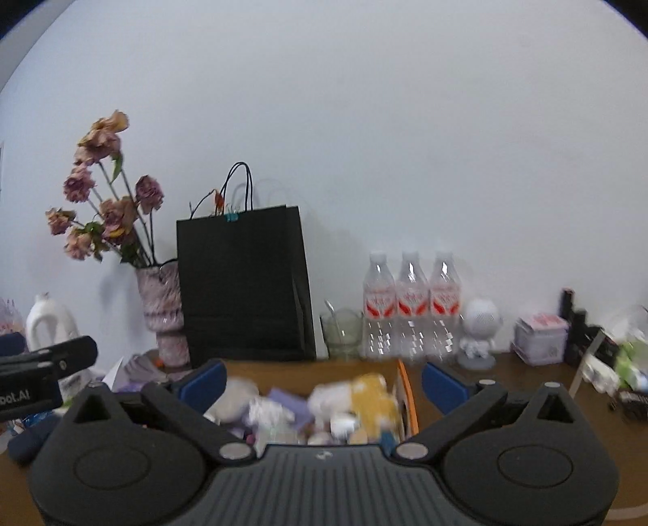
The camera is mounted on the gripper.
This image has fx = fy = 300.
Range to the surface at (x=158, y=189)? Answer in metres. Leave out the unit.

0.478

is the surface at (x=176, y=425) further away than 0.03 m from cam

Yes

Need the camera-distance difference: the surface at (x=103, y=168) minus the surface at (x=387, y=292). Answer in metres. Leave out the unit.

0.088

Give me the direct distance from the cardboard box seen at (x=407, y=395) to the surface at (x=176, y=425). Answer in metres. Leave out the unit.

0.351

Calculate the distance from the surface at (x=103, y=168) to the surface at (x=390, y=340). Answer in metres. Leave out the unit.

0.896

